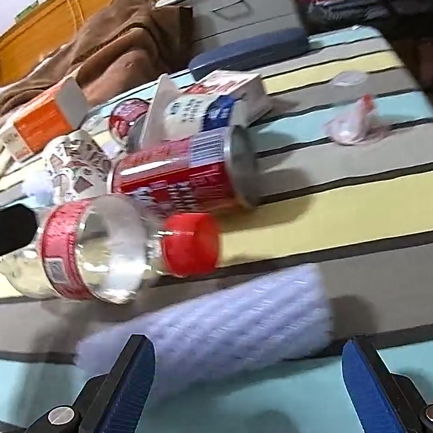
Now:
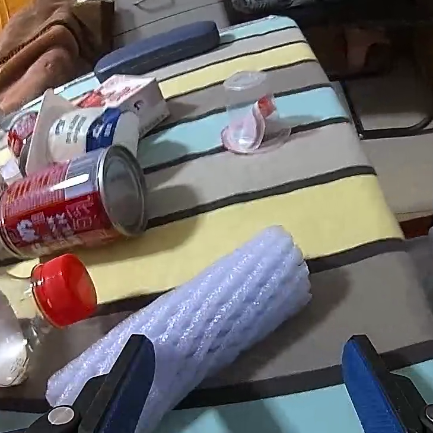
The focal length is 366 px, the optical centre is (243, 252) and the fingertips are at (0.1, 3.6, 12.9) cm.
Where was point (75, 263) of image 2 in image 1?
[205, 219]
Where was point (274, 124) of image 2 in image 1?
[374, 121]
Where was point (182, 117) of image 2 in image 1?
[285, 112]
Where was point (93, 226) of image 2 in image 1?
[215, 195]
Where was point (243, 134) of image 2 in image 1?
[347, 128]
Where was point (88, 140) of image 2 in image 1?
[205, 121]
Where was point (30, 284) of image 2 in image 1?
[160, 231]
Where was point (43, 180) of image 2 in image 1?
[164, 151]
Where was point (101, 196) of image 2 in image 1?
[227, 166]
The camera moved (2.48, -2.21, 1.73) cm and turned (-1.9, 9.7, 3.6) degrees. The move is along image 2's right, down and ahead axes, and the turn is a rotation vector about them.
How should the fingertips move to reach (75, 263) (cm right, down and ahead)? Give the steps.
Match in image 1: (205, 219)
Lens distortion: too large to triangulate
Estimated depth ≈ 14.5 cm
Right of the camera ≈ -7.2 cm
Down from the camera ≈ 0.5 cm
Offset = (right, down, depth) − fingertips = (-7.2, 0.5, 14.5) − (0.1, 3.6, 12.9) = (-7.3, -3.1, 1.6) cm
If I closed now, would that point be between the fingertips? no
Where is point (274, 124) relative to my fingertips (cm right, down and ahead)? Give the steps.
Match in image 1: (374, 121)
Lens distortion: too large to triangulate
Estimated depth ≈ 21.4 cm
Right of the camera ≈ 1.9 cm
Down from the camera ≈ -7.9 cm
Offset = (right, down, depth) − fingertips = (1.9, -7.9, 21.4) − (0.1, 3.6, 12.9) = (1.8, -11.5, 8.5) cm
If I closed now, would that point be between the fingertips? no
